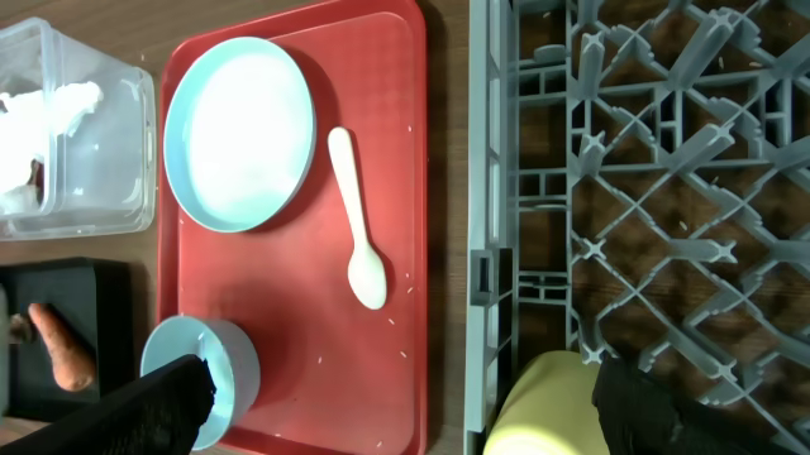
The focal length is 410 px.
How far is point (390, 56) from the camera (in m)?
0.35
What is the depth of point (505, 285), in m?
0.28
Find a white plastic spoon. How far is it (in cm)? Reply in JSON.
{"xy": [367, 271], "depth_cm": 34.3}
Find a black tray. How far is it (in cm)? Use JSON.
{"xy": [52, 279], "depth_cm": 52.3}
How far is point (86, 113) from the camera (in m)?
0.40
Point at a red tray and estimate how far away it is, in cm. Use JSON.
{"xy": [260, 278], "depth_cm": 39.3}
